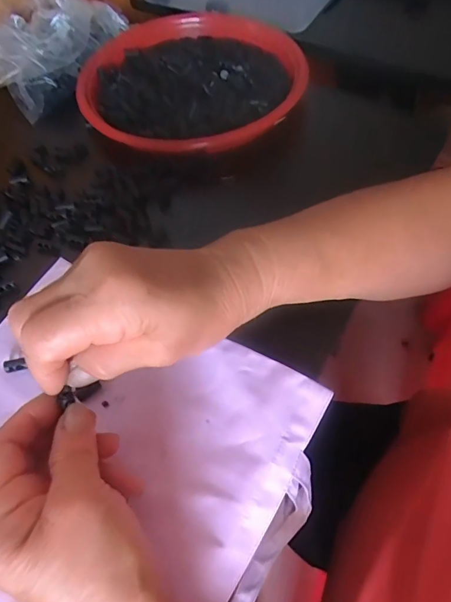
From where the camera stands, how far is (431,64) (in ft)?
2.398

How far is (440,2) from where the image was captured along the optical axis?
0.573 meters

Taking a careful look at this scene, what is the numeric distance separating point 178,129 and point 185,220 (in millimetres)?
90

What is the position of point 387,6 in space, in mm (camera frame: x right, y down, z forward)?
(220, -399, 601)

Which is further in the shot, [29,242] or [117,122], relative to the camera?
[117,122]

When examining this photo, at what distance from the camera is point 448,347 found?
1.083 metres

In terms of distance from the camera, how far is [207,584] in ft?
0.790

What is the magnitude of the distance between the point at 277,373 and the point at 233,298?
0.086 meters

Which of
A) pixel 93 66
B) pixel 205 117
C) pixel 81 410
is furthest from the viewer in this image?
pixel 93 66

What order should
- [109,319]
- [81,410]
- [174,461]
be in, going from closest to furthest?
1. [109,319]
2. [81,410]
3. [174,461]

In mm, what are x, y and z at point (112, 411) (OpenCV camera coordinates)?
(-77, 76, 300)

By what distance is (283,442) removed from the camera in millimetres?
276

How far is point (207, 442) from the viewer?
0.930ft

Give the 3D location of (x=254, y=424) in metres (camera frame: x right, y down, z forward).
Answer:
(0.019, 0.081, 0.283)

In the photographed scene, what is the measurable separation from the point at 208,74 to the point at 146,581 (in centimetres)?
44.1

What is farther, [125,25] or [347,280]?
[125,25]

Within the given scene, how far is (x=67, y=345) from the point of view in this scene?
0.660 feet

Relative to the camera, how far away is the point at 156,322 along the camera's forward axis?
203mm

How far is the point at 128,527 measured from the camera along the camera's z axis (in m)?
0.202

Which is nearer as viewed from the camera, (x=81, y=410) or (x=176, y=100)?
(x=81, y=410)

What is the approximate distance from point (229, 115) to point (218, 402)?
0.286 meters

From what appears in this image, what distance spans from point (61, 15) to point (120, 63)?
0.231 feet

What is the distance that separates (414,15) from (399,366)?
2.580ft
